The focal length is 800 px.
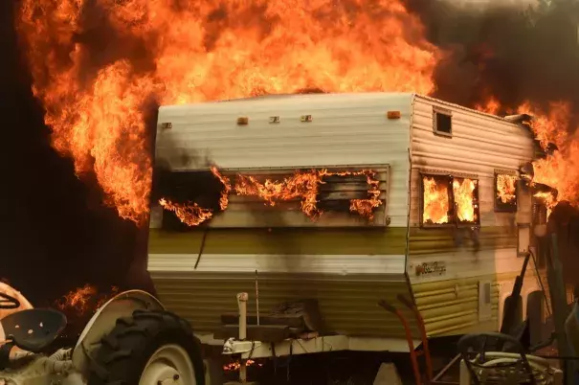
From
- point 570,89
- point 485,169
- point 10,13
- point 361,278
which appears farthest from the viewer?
point 570,89

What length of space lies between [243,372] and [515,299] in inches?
180

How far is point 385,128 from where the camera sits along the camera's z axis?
905 cm

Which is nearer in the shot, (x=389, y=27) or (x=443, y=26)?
(x=389, y=27)

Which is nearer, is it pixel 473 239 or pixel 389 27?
pixel 473 239

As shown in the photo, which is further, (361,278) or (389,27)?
(389,27)

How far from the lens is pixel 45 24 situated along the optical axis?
47.2 feet

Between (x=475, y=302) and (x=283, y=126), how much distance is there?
3521 millimetres

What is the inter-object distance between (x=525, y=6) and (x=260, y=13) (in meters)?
8.23

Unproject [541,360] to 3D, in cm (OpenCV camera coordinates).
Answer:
(242, 161, 767)

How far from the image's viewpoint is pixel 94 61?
14.8m

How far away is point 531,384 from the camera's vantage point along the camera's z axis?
6855 millimetres

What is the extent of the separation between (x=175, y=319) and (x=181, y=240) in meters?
3.10

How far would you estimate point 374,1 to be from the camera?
1692 centimetres

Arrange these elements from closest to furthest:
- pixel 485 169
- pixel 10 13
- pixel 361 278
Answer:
pixel 361 278
pixel 485 169
pixel 10 13

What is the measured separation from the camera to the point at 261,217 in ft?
30.9

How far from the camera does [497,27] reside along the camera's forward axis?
65.6ft

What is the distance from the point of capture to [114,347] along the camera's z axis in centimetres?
623

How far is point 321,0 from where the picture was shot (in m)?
15.9

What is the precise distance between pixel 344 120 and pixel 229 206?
172cm

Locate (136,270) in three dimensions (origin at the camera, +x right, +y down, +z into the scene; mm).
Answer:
(-3034, 1545, 15836)

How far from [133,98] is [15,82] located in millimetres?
2113

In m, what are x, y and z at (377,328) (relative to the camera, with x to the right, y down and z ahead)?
(1.03, 1.58, 9.35)
